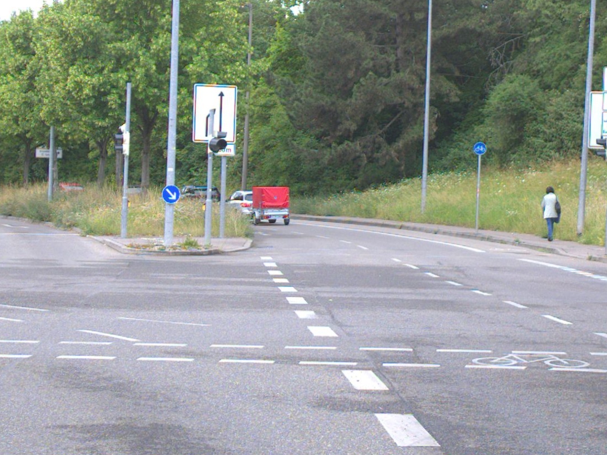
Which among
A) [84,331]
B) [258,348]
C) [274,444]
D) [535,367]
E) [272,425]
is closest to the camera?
[274,444]

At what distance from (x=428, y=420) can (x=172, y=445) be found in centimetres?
203

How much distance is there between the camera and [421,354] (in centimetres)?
1744

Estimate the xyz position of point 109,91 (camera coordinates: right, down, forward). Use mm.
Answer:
(-6158, -4265, 60203)

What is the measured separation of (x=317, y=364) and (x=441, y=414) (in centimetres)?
362

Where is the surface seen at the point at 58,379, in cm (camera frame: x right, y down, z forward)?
(-187, 115, 1446)

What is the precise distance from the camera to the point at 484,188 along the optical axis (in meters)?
78.4

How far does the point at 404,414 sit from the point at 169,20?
50431 millimetres

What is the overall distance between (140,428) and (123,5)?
52.0 m

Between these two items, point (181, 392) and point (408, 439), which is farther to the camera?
point (181, 392)

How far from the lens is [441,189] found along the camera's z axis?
79.8m

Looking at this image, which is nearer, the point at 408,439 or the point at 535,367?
the point at 408,439

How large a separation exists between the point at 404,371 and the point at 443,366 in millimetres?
586

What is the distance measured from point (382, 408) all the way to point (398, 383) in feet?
5.51

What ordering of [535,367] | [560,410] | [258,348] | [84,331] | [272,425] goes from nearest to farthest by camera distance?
1. [272,425]
2. [560,410]
3. [535,367]
4. [258,348]
5. [84,331]

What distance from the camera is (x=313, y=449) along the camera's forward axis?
35.9 feet

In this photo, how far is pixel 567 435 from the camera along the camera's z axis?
11720 millimetres

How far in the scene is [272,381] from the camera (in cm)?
1471

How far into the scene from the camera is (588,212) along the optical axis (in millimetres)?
61097

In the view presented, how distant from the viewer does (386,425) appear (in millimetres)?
11968

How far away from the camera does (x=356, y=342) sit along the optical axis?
18562 millimetres

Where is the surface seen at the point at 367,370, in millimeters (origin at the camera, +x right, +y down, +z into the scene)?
(522, 1171, 15707)

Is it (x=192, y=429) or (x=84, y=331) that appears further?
(x=84, y=331)
